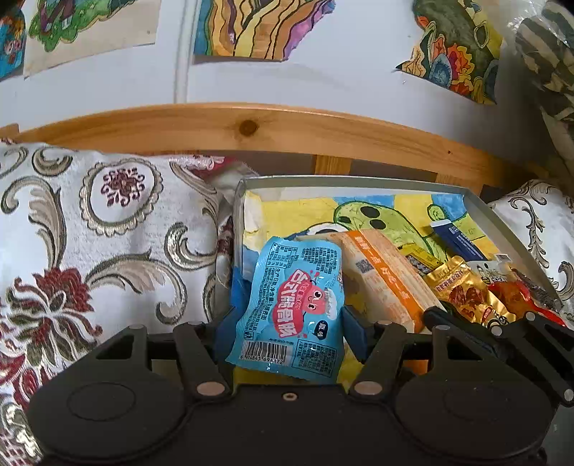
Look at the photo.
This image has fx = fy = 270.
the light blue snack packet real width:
0.051 metres
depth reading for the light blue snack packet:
0.134 metres
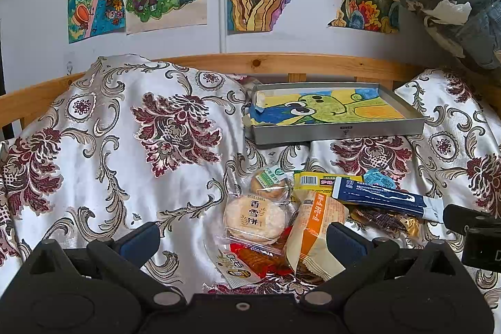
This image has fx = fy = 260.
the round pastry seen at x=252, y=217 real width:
0.073 metres
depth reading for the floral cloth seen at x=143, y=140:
0.375 metres
